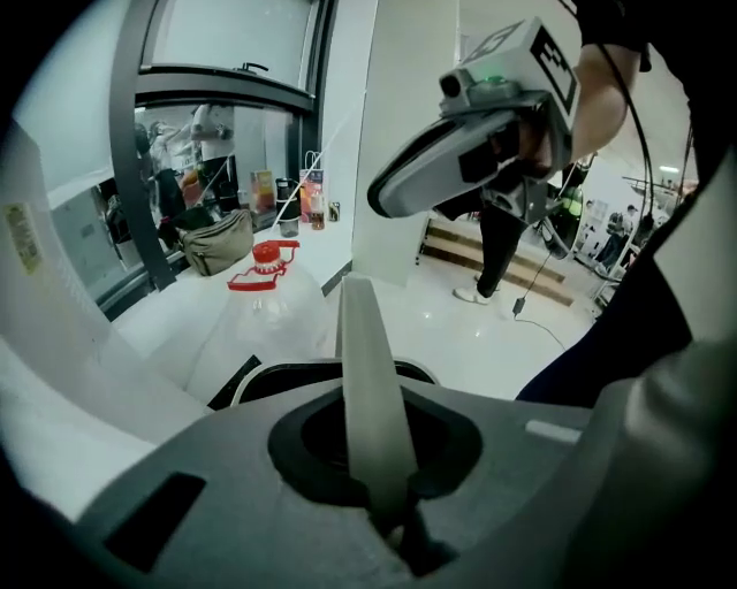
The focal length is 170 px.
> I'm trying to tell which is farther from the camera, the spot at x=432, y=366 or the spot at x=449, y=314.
spot at x=449, y=314
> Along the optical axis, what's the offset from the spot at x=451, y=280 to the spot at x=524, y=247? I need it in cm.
23.0
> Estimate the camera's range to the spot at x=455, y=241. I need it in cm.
163.3
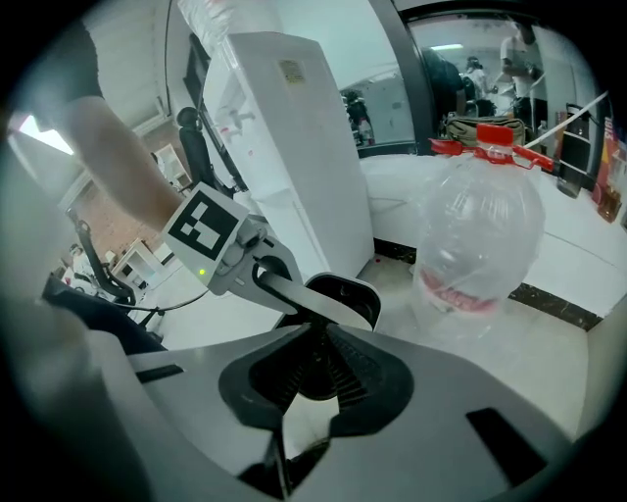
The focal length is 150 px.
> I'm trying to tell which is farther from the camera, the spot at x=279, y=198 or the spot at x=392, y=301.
spot at x=392, y=301
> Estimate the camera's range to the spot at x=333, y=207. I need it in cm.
41.4
